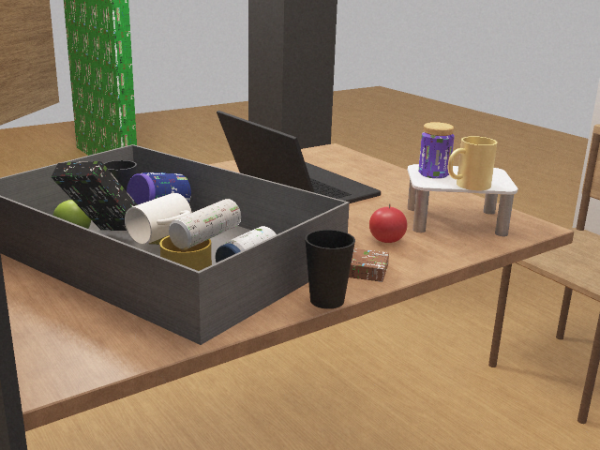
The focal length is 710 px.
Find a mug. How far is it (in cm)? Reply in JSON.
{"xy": [474, 163], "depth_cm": 144.7}
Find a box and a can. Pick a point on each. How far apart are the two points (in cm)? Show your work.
Box: at (95, 192), depth ≈ 132.8 cm
Can: at (204, 224), depth ≈ 120.4 cm
Difference in the image plane ≈ 22.9 cm
Depth difference = 132.8 − 120.4 = 12.4 cm
Straight-line distance = √(difference in the image plane² + depth difference²) = √(22.9² + 12.4²) = 26.0 cm
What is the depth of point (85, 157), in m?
1.550
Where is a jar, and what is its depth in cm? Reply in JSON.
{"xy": [157, 187], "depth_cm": 143.8}
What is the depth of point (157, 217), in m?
1.296
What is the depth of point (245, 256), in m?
1.106
